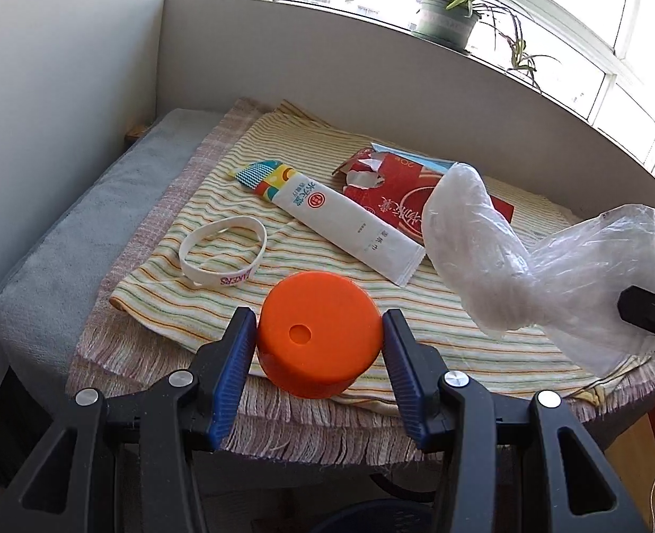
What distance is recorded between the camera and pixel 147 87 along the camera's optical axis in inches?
15.80

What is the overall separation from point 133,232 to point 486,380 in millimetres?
289

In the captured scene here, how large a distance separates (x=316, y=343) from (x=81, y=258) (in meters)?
0.211

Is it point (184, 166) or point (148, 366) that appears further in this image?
point (184, 166)

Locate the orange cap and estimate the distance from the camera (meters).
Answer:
(318, 334), 0.106 meters

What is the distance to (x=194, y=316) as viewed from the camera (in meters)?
0.182

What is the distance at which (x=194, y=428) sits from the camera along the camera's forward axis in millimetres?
65

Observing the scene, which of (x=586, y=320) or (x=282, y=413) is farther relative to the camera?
(x=282, y=413)

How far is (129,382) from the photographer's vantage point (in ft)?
0.511

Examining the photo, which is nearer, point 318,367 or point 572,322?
point 318,367

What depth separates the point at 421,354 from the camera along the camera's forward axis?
0.299 feet

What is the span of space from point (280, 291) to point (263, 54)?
443 millimetres

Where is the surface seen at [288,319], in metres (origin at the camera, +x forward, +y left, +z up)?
(0.108, 0.013, -0.018)

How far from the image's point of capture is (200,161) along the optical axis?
12.52 inches

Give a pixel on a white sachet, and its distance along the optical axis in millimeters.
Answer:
(341, 217), 263 millimeters

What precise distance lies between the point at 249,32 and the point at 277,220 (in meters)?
0.331

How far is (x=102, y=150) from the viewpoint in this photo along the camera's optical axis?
338 mm

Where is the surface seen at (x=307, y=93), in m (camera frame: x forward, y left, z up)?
(0.452, 0.029, 0.265)

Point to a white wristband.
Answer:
(224,252)

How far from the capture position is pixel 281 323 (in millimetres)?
107
